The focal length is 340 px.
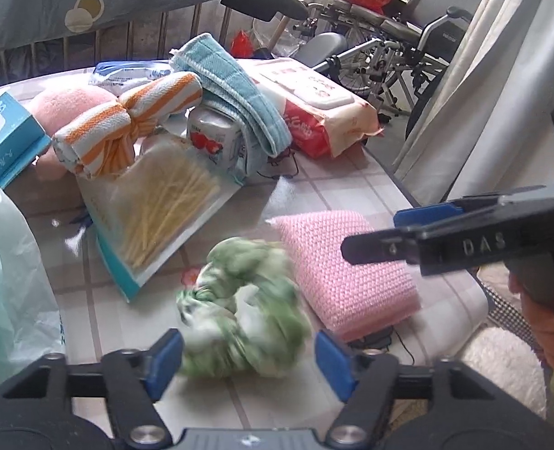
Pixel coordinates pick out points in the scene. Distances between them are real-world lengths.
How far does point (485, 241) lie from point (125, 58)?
1547 mm

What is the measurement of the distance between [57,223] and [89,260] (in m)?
0.05

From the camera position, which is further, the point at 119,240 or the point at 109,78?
the point at 109,78

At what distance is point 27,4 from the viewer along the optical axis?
81.2 cm

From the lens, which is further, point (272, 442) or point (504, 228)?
point (504, 228)

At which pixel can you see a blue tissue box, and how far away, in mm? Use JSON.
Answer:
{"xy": [4, 138], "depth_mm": 171}

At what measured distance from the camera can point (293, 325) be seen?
0.499 ft

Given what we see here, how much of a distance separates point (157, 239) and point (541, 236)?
222mm

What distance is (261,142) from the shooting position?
0.28 m

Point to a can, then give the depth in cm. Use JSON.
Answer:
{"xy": [216, 140], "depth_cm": 26.6}

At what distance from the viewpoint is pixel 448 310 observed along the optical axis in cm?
25.7

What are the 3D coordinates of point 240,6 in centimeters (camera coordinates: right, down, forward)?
(-10.1, -70.5, 93.1)

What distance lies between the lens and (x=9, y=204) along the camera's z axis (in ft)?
0.45

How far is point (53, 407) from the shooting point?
55 millimetres

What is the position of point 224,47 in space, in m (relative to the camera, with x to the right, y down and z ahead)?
(-0.229, -0.840, 1.442)

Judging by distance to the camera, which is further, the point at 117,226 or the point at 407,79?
the point at 407,79

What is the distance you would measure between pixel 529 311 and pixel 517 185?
85.1 cm

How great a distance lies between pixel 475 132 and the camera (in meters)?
0.83

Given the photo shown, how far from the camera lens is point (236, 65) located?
28.9 centimetres
